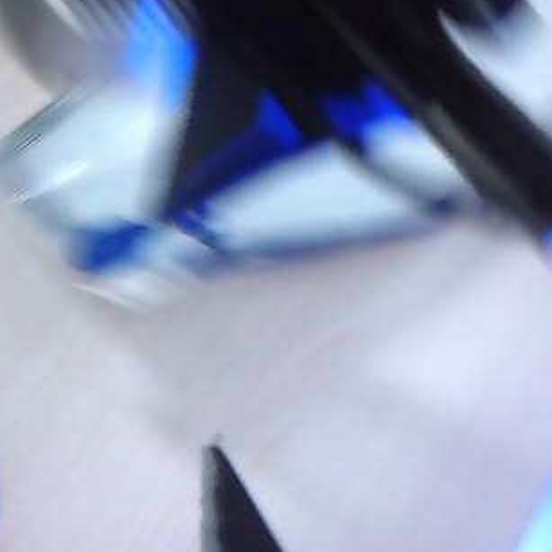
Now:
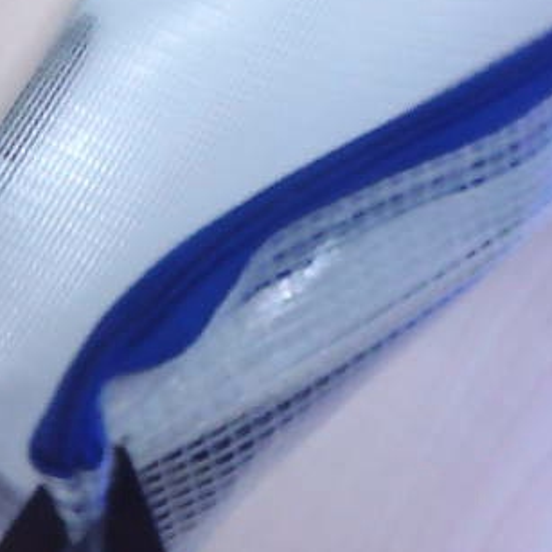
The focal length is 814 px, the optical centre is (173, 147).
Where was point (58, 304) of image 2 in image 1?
out of view
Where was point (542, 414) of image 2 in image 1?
[265, 417]
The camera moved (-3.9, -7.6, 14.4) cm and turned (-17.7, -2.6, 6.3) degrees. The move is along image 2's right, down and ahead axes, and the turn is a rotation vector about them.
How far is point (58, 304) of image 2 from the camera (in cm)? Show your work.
Same point in image 1: out of view, so can't triangulate
Depth ≈ 29.3 cm
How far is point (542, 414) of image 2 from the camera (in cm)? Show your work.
Same point in image 1: (265, 417)
Lens distortion: small
Without the rotation = (265, 417) rotated by (17.7, 2.6, -6.3) degrees = (312, 145)
Parallax in y = 145 - 414 = -269 px
Pixels from centre = 145 - 147 = -2 px
Depth = (focal length * move down - pixels from centre * move ahead) / parallax = (814 * (-7.6) - (-2) * 14.4) / (-269) = (-6186.4 - (-28.8)) / (-269) = -6157.6 / (-269) = 22.9 cm
